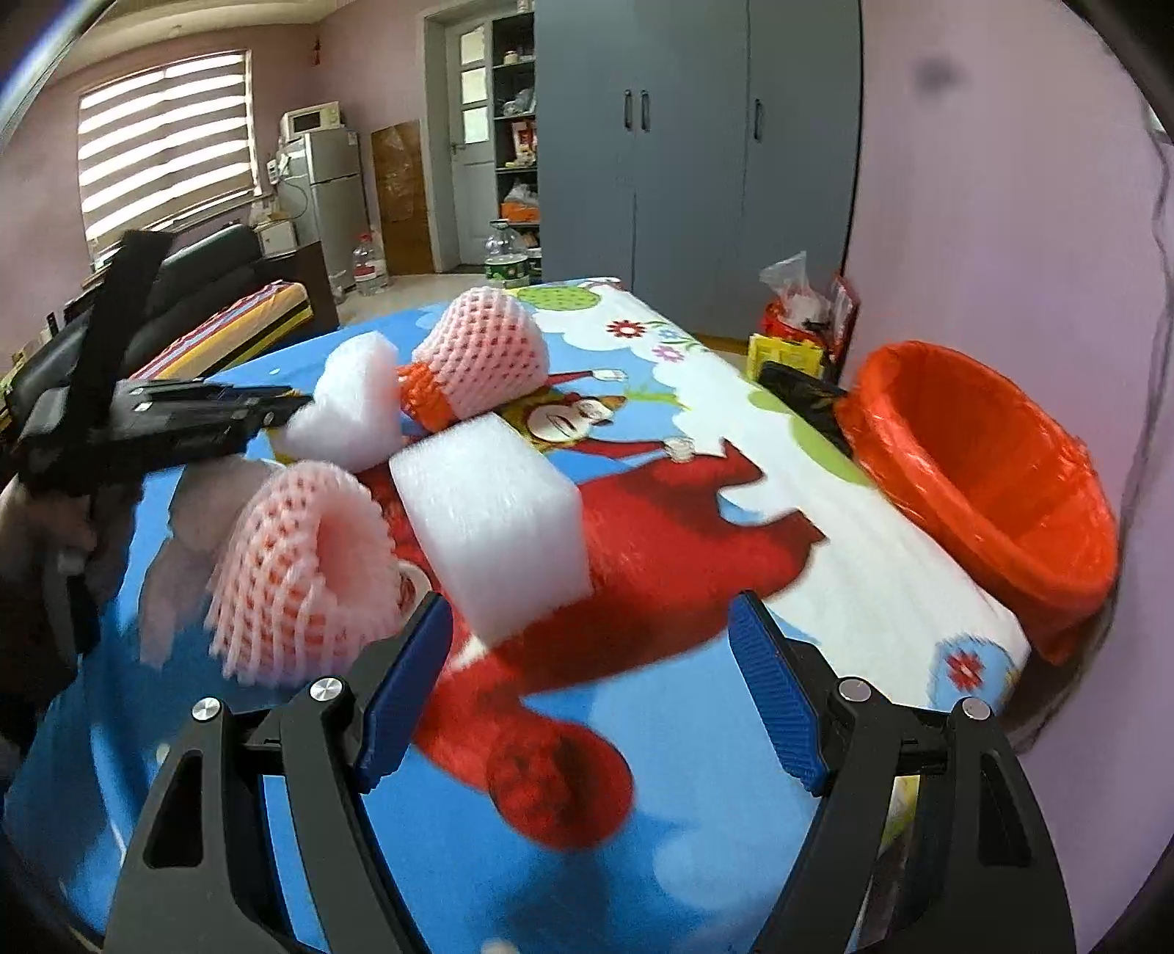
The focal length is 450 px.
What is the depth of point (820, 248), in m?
1.349
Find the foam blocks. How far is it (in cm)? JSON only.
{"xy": [491, 521], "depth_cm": 13.9}
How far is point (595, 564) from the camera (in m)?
0.200
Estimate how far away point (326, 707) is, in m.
0.065
